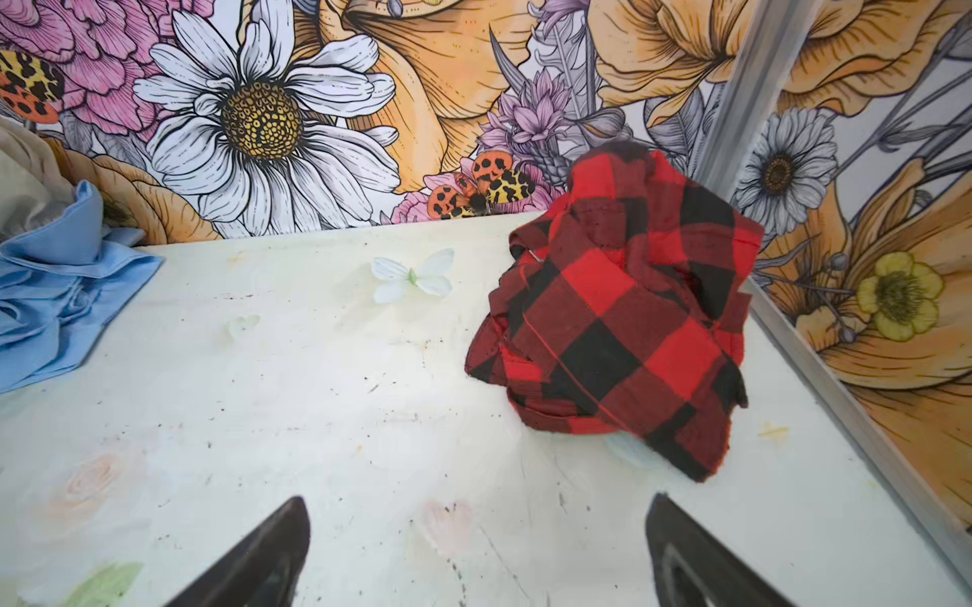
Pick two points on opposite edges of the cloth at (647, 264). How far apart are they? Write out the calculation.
Physical size ≈ 21.5 cm
Opposite edges: (587, 433), (680, 174)
Apparent size = √((680 − 587)² + (433 − 174)²) = 275 px
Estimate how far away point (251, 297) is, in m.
0.395
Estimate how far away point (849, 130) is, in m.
0.301
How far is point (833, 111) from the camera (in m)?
0.313
